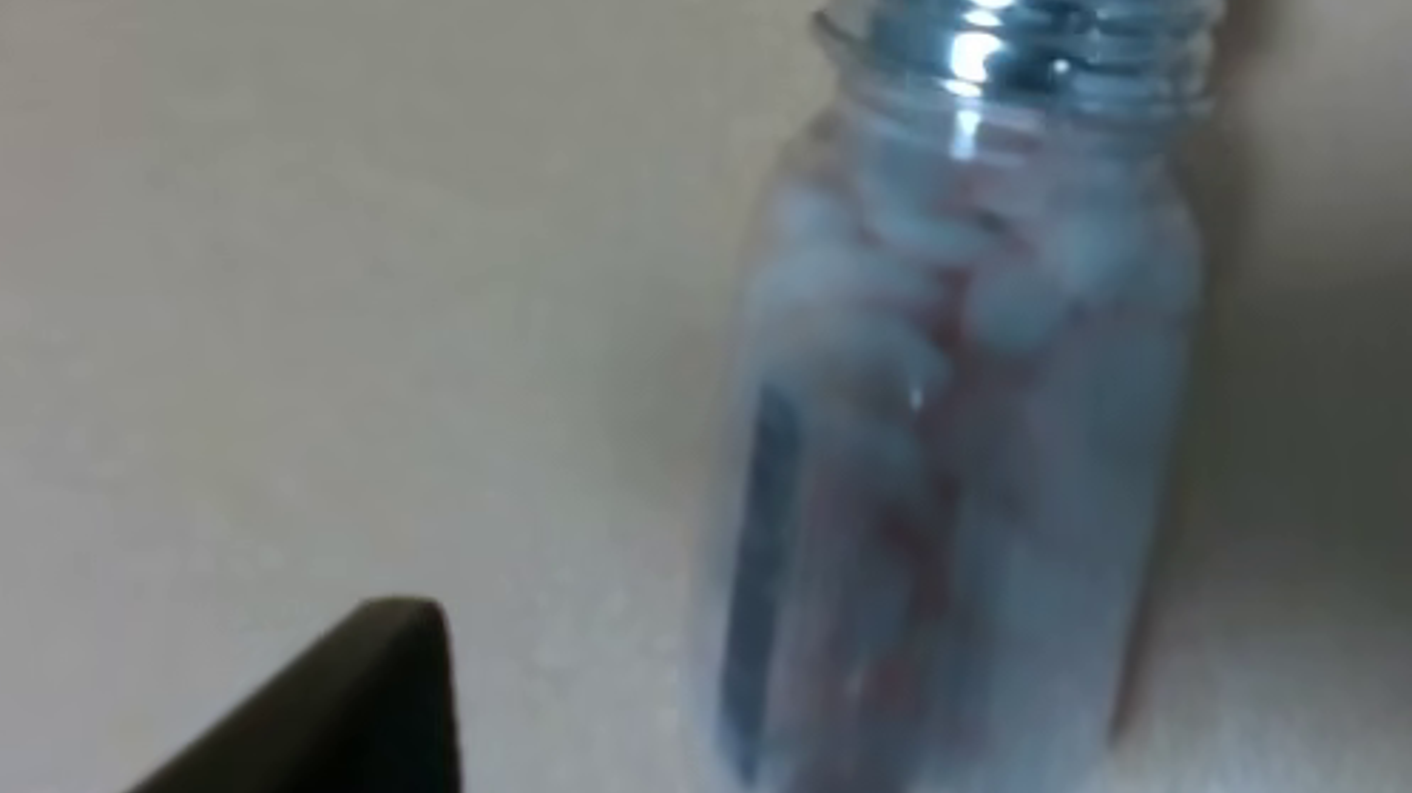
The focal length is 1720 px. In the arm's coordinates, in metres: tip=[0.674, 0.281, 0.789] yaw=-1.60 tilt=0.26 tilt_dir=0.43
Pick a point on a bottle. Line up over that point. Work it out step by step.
Bottle: pixel (973, 277)
Where the gripper would land: (946, 648)
Offset right in the picture ≈ 0.002 m
Offset up in the picture ≈ 0.030 m
Picture right, in the arm's axes = (cos(yaw), sin(yaw)) = (cos(-1.60), sin(-1.60)) = (-0.029, -1.000)
Picture up, in the arm's axes = (-sin(yaw), cos(yaw)) = (1.000, -0.029)
Move = offset right × picture right + offset up × picture up = 0.002 × (-0.029, -1.000) + 0.030 × (1.000, -0.029) = (0.030, -0.003) m
Target = tip + move = (0.674, 0.281) + (0.030, -0.003) = (0.704, 0.278) m
Length of the move = √(0.030² + (-0.003)²) = 0.030 m
Lined up already (within 0.02 m)? 0.030 ≥ 0.02, so no
